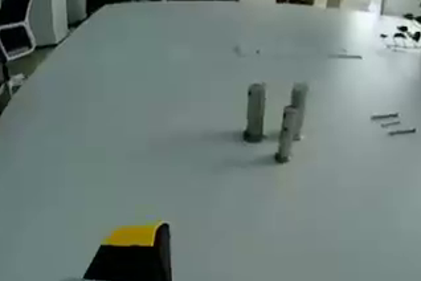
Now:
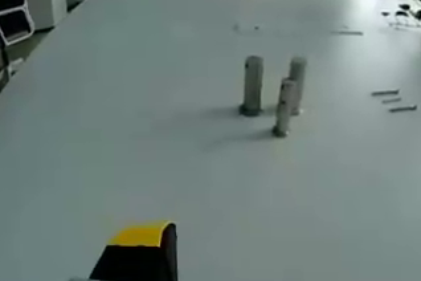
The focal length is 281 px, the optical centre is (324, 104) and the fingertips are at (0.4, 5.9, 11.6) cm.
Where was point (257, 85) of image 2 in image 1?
[259, 112]
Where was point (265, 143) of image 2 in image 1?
[267, 169]
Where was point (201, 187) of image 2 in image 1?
[204, 209]
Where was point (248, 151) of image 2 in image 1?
[250, 176]
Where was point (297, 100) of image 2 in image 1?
[298, 126]
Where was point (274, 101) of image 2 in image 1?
[277, 127]
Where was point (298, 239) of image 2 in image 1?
[300, 259]
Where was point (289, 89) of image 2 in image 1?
[291, 116]
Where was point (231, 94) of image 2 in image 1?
[233, 119]
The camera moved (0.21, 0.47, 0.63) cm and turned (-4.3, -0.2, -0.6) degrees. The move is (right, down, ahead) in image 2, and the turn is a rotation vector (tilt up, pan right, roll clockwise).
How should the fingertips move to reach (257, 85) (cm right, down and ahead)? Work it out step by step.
In image 1: (259, 112)
Lens distortion: small
Corrected for the turn = (259, 112) rotated by (4.3, 0.2, 0.6) degrees = (260, 90)
Disparity in y = 90 − 85 = 5 px, too small to triangulate
Estimated depth ≈ 29.4 cm
Right of the camera ≈ -7.2 cm
Down from the camera ≈ -1.9 cm
From the fingertips = (right, down, depth) − fingertips = (-7.2, -1.9, 29.4) − (0.4, 5.9, 11.6) = (-7.6, -7.8, 17.8) cm
Between the fingers? no
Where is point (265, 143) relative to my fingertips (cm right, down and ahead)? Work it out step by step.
In image 1: (267, 169)
Lens distortion: small
Corrected for the turn = (267, 169) rotated by (4.3, 0.2, 0.6) degrees = (268, 147)
Disparity in y = 147 − 143 = 4 px, too small to triangulate
Estimated depth ≈ 27.5 cm
Right of the camera ≈ -5.9 cm
Down from the camera ≈ 4.0 cm
From the fingertips = (right, down, depth) − fingertips = (-5.9, 4.0, 27.5) − (0.4, 5.9, 11.6) = (-6.3, -1.9, 15.9) cm
Between the fingers? no
